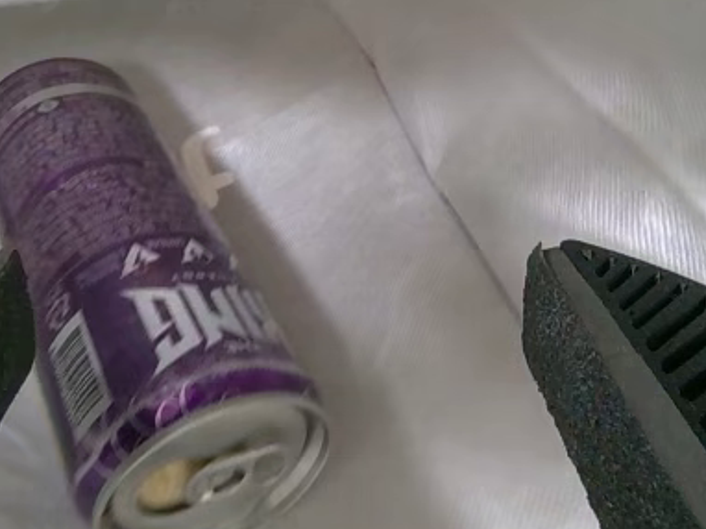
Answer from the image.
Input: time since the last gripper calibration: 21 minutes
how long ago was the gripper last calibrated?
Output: 21 minutes ago
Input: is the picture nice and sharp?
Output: no, it's a bit soft and blurry
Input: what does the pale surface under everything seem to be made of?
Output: it looks like a thin, wrinkled fabric or plastic sheet.
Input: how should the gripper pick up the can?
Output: gently, around the middle of its sides
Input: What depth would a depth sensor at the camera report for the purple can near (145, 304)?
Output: Approximately 15.9 cm.
